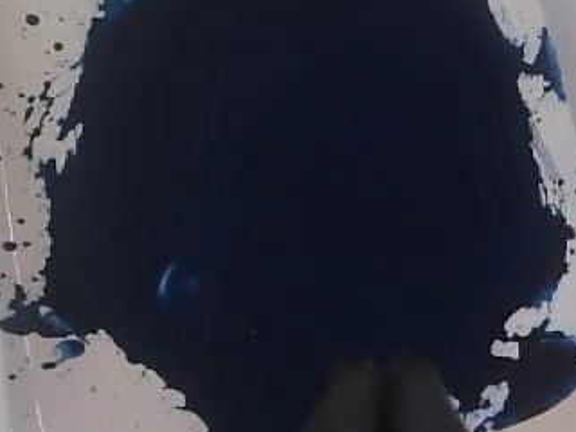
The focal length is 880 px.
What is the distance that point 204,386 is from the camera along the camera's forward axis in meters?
0.342

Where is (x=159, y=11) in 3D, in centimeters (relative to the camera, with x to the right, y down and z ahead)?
(-5.4, -8.6, 37.8)

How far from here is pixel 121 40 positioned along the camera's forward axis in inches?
15.06

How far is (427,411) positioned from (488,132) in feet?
0.738

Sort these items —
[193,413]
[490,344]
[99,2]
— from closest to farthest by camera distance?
[490,344] → [193,413] → [99,2]

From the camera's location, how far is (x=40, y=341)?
0.362m

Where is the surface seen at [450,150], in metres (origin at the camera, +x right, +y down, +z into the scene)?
(0.059, -0.024, 0.316)

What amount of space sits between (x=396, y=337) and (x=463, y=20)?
0.389ft

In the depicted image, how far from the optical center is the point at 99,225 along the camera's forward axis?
370 millimetres

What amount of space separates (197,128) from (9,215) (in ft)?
0.281

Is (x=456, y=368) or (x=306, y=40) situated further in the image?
(x=306, y=40)

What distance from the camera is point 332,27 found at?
0.344 meters

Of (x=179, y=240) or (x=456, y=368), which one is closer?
(x=456, y=368)

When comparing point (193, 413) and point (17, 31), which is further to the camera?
point (17, 31)

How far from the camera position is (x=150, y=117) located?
0.371 m

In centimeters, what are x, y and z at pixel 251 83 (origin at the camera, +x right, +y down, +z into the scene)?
(-1.5, -5.3, 35.5)

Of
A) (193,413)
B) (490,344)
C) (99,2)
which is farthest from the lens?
(99,2)

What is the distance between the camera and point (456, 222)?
310mm

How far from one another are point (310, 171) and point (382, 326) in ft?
0.214

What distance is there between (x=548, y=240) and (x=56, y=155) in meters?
0.207

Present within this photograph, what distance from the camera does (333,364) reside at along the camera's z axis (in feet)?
1.062

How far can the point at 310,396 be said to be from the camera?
325 millimetres
